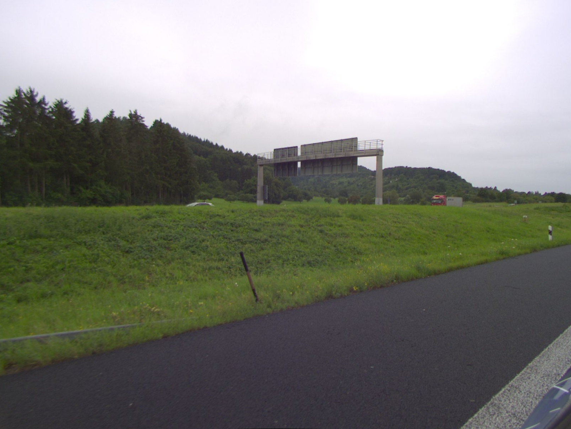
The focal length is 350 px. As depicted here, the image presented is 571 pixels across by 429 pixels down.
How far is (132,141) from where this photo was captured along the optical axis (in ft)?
244

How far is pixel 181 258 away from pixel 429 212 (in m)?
20.0

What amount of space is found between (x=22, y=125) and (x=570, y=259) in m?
60.0

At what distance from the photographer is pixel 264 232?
40.5ft

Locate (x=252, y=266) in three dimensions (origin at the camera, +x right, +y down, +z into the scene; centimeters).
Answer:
(-87, 133, 935)

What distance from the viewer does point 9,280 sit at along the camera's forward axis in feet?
21.2

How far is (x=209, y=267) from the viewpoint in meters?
8.88

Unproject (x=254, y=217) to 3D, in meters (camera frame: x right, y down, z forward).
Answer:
(-1.23, 0.14, 14.14)

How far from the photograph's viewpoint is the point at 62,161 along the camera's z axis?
177 feet

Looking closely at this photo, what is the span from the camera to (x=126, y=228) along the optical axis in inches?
378

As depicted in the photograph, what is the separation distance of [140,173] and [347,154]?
49.0 m

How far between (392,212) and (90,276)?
726 inches

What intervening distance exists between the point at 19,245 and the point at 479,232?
22546mm

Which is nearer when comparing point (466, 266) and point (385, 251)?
point (466, 266)

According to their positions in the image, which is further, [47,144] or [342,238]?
[47,144]

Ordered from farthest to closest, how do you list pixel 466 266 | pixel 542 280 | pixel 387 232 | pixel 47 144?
pixel 47 144 → pixel 387 232 → pixel 466 266 → pixel 542 280

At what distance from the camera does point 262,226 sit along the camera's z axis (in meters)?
13.2

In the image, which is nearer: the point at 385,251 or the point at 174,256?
the point at 174,256

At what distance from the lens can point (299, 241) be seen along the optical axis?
12.3m

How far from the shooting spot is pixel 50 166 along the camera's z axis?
55178 millimetres

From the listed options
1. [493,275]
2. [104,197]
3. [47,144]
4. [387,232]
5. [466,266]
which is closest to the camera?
[493,275]

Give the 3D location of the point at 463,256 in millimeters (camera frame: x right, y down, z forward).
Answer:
(6052, 1387, 12180)

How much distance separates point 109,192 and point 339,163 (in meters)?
43.5
